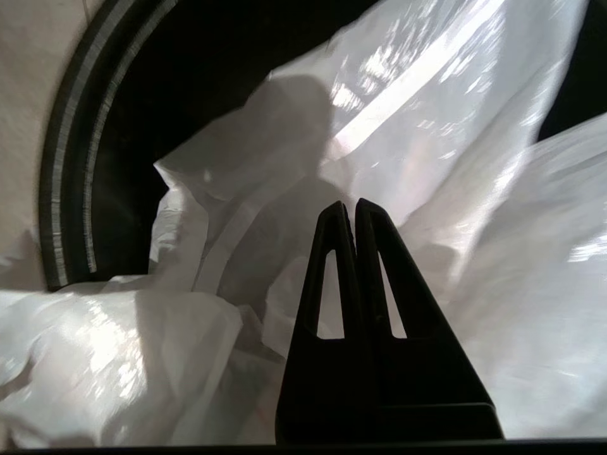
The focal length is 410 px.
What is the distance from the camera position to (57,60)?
0.39 m

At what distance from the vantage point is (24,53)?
15.36 inches

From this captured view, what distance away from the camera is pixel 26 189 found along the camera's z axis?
0.41 metres

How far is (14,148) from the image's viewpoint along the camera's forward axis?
403 millimetres

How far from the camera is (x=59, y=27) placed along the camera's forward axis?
38.7 cm

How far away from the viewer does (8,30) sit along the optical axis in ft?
1.27

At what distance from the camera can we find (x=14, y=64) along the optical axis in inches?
15.42

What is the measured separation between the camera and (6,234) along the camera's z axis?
41.6 centimetres

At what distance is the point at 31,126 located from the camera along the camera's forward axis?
401 millimetres
